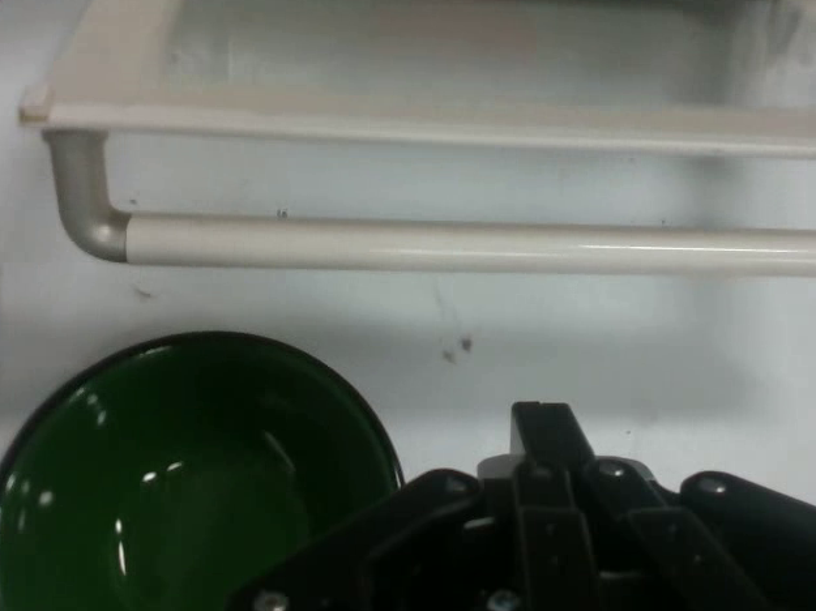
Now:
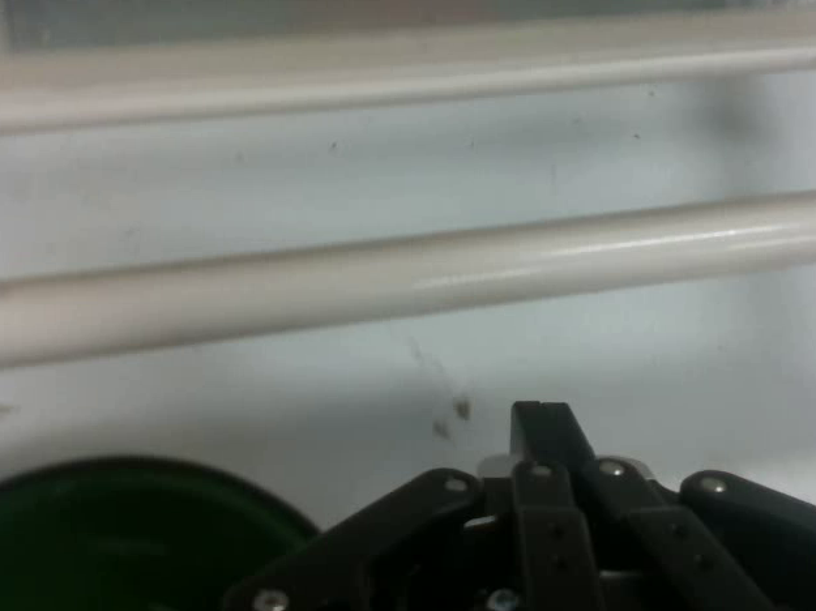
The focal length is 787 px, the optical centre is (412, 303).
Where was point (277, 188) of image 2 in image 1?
[353, 162]
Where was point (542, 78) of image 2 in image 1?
[548, 141]
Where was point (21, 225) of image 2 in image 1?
[166, 162]
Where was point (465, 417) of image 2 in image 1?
[467, 350]
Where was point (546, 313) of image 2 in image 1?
[538, 287]
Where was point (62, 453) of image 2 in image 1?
[184, 329]
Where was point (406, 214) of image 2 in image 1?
[447, 196]
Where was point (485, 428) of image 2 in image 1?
[479, 361]
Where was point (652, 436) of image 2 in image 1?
[598, 385]
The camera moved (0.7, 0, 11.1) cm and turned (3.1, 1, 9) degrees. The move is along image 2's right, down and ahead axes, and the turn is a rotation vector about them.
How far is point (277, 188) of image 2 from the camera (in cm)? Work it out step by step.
Match in image 1: (353, 162)
Lens distortion: small
Corrected for the turn = (353, 162) rotated by (-3.1, -1, -9) degrees = (322, 217)
Parallax in x = 322 − 277 = 45 px
Pixels from centre = 322 − 412 = -90 px
Depth = (focal length × move right − pixels from centre × move ahead) / parallax = (787 × 0.7 − (-90) × 11.1) / 45 = (550.9 − (-999)) / 45 = 1549.9 / 45 = 34.4 cm
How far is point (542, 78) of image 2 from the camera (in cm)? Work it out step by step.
Match in image 1: (548, 141)
Lens distortion: small
Corrected for the turn = (548, 141) rotated by (-3.1, -1, -9) degrees = (509, 167)
Parallax in y = 167 − 78 = 89 px
Pixels from centre = 167 − 303 = -136 px
Depth = (focal length × move down − pixels from centre × move ahead) / parallax = (787 × 0 − (-136) × 11.1) / 89 = (0 − (-1509.6)) / 89 = 1509.6 / 89 = 17.0 cm
